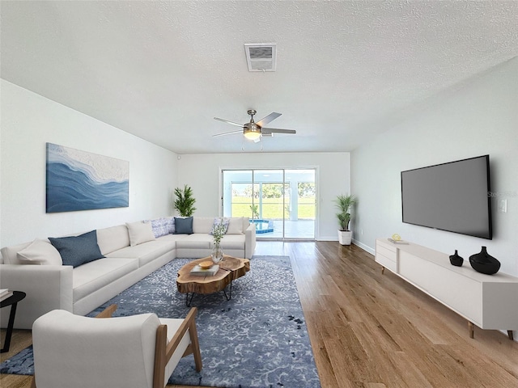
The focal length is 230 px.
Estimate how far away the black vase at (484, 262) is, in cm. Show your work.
Endpoints: (475, 253), (494, 274)
True size ≈ 27.0 cm
Apparent size = √((494 - 475)² + (274 - 253)²) = 28 px
Depth = focal length · true size / apparent size = 230 · 27.0 / 28 = 221.8 cm
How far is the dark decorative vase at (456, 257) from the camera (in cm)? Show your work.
Endpoints: (456, 249), (456, 266)
True size ≈ 18.3 cm
Apparent size = 266 - 249 = 17 px
Depth = focal length · true size / apparent size = 230 · 18.3 / 17 = 247.6 cm
